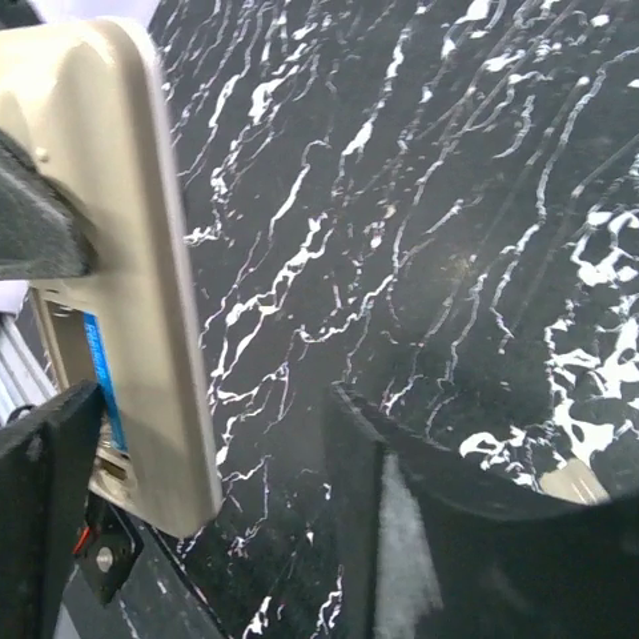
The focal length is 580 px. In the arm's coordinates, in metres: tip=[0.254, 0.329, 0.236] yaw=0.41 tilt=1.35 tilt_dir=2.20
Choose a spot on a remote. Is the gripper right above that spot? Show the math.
Remote: pixel (113, 200)
Where the gripper would land: (208, 393)
Error right in the picture ≈ 0.020 m (measured parallel to the ground, though from here the point appears left of the landing spot)
Error up in the picture ≈ 0.026 m
Picture right, in the arm's axes = (cos(yaw), sin(yaw)) = (cos(0.41), sin(0.41)) = (0.917, 0.399)
Picture up, in the arm's axes = (-sin(yaw), cos(yaw)) = (-0.399, 0.917)
Move = error right · picture right + error up · picture up = 0.020 · (0.917, 0.399) + 0.026 · (-0.399, 0.917) = (0.008, 0.032) m
New position = tip + move = (0.254, 0.329) + (0.008, 0.032) = (0.262, 0.361) m
Length of the move = √(0.008² + 0.032²) = 0.033 m
Lined up (within 0.02 m)? 0.033 ≥ 0.02, so no
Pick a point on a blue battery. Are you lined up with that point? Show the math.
Blue battery: pixel (103, 373)
Where the gripper would land: (208, 393)
Error right in the picture ≈ -0.011 m
Error up in the picture ≈ 0.002 m
Picture right, in the arm's axes = (cos(yaw), sin(yaw)) = (cos(0.41), sin(0.41)) = (0.917, 0.399)
Picture up, in the arm's axes = (-sin(yaw), cos(yaw)) = (-0.399, 0.917)
Move = error right · picture right + error up · picture up = -0.011 · (0.917, 0.399) + 0.002 · (-0.399, 0.917) = (-0.011, -0.003) m
New position = tip + move = (0.254, 0.329) + (-0.011, -0.003) = (0.243, 0.326) m
Length of the move = √((-0.011)² + (-0.003)²) = 0.011 m
Lined up (within 0.02 m)? 0.011 < 0.02, so yes
